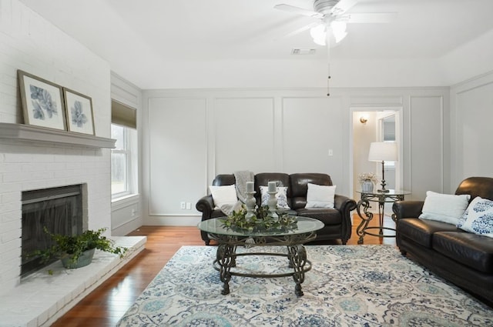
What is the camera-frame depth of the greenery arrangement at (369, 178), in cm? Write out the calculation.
Edges: (357, 178), (377, 179)
True span across the view ≈ 29.3 cm
Apparent span = √((377 - 357)² + (179 - 178)²) = 20 px
Focal length ≈ 280 px
Depth = focal length × true span / apparent span = 280 × 29.3 / 20 = 410.2 cm
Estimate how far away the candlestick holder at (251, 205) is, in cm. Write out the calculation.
Edges: (249, 191), (249, 219)
True span across the view ≈ 28.3 cm
Apparent span = 219 - 191 = 28 px
Depth = focal length × true span / apparent span = 280 × 28.3 / 28 = 283.0 cm
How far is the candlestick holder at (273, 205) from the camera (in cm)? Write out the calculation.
Edges: (272, 191), (274, 220)
True span across the view ≈ 30.2 cm
Apparent span = √((274 - 272)² + (220 - 191)²) = 29 px
Depth = focal length × true span / apparent span = 280 × 30.2 / 29 = 291.6 cm
